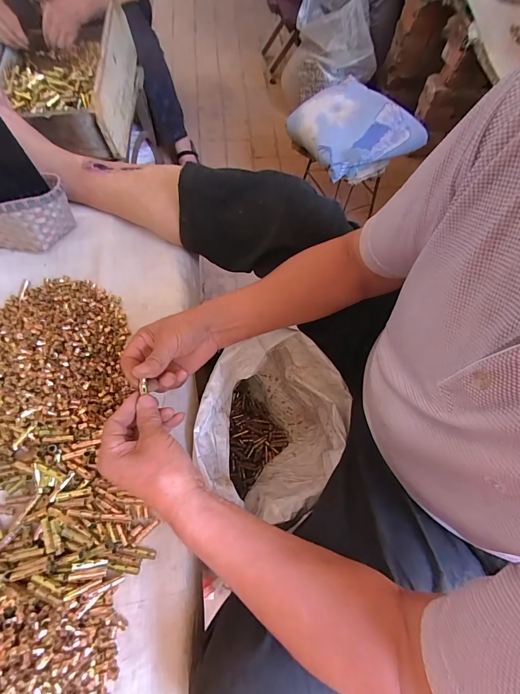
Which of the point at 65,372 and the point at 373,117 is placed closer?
the point at 65,372

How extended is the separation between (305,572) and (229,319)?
0.289 m

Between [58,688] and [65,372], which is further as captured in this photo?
[65,372]

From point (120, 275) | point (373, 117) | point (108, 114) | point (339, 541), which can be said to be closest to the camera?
point (339, 541)

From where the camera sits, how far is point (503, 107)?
0.747ft

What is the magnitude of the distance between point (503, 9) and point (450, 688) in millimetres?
1878

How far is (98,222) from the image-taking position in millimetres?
574

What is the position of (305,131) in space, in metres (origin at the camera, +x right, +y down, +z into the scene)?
(0.150, -0.714, 1.074)

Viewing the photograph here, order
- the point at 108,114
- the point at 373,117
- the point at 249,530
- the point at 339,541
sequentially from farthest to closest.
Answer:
the point at 373,117
the point at 108,114
the point at 339,541
the point at 249,530

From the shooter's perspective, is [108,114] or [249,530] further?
[108,114]

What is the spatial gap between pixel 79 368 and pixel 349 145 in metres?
1.064

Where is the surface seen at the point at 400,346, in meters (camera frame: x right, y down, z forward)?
(0.161, 0.000, 0.373)

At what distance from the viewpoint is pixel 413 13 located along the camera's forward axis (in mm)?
1380

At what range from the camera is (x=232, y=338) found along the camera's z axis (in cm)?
44.7

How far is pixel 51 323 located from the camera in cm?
47.1

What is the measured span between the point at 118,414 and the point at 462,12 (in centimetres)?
175.8

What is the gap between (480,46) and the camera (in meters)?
1.116

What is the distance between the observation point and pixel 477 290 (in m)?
0.252

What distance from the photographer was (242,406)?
0.859m

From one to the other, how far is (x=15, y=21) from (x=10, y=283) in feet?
2.803

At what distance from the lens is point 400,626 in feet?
0.869

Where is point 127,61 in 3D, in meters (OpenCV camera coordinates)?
(-0.370, -0.800, 0.908)

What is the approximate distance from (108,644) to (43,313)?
0.429 m
